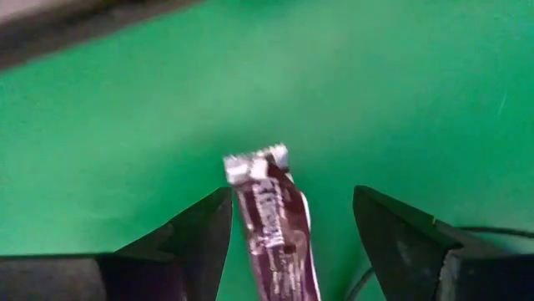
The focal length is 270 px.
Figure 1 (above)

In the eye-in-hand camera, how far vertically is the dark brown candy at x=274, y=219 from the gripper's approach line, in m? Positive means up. -0.017
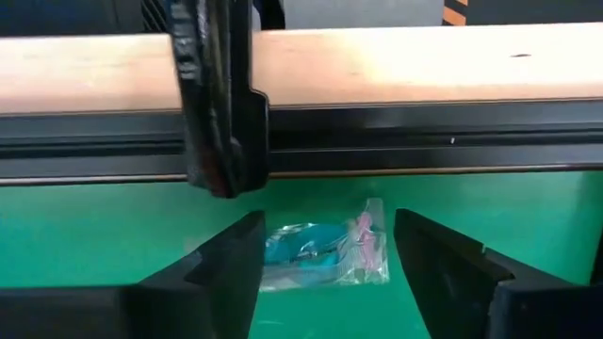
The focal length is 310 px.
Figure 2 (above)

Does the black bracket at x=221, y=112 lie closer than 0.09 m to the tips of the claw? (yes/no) yes
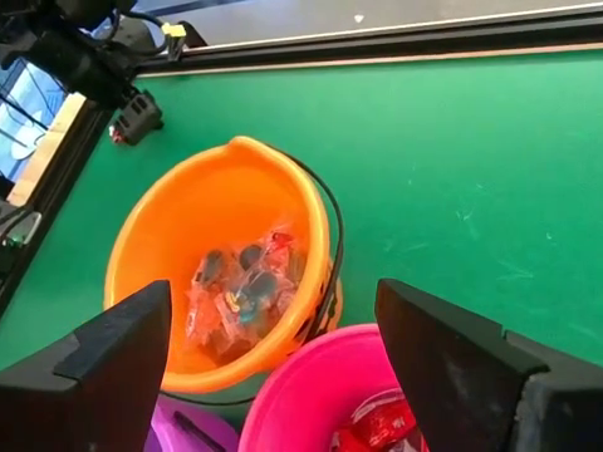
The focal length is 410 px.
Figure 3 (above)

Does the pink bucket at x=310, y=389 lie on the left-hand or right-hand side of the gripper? right
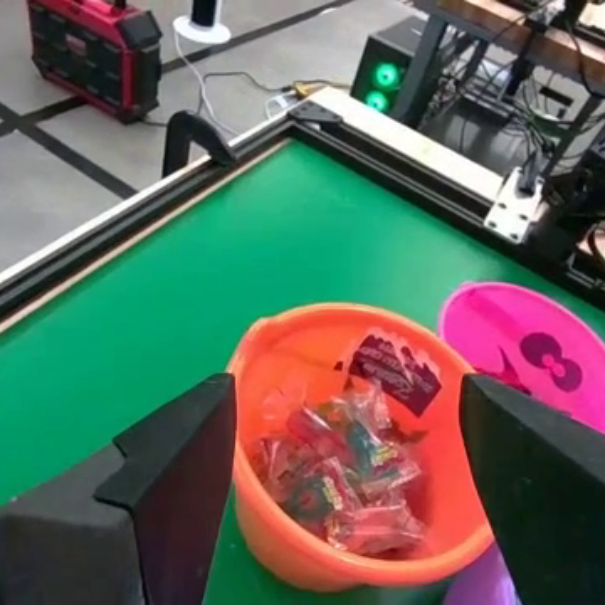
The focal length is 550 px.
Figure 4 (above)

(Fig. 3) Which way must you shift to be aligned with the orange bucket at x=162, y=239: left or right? left
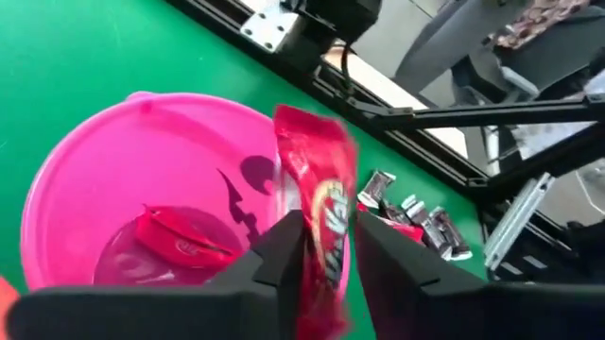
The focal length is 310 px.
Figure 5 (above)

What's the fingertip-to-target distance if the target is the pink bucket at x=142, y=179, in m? 0.143
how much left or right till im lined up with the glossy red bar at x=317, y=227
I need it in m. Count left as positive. 0.006
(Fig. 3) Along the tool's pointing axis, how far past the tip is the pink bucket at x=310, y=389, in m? 0.096
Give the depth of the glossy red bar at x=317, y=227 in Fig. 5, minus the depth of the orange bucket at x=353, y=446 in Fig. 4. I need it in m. -0.252
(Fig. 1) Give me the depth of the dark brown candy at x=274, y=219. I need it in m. 0.125
